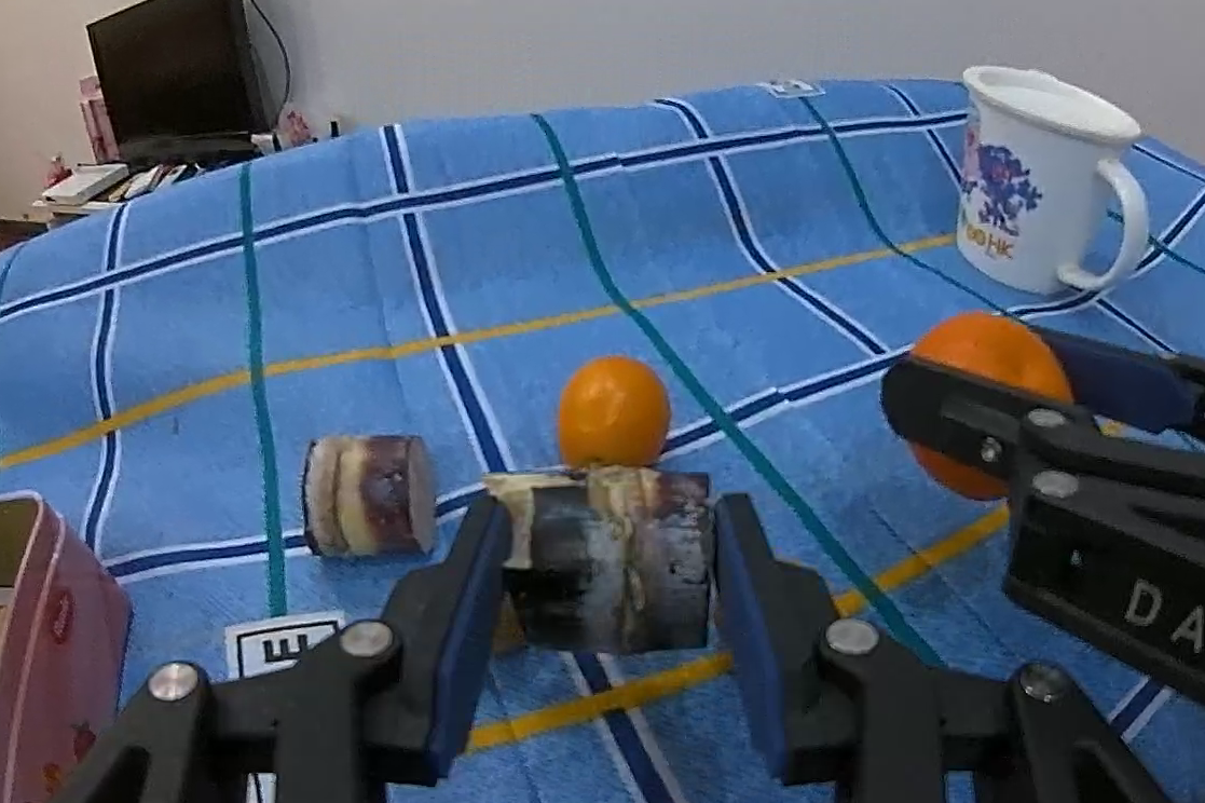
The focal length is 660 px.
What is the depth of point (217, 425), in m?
0.22
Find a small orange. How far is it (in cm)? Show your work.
Position in the image: (614, 409)
Edge pixels: (558, 411), (670, 411)
Size in pixels = 670 − 558 = 112 px
True size ≈ 3.4 cm
Distance from the camera = focal length × true size ÷ size in pixels = 660 × 3.4 ÷ 112 = 20.0 cm
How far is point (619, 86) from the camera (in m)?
1.26
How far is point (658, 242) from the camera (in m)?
0.31
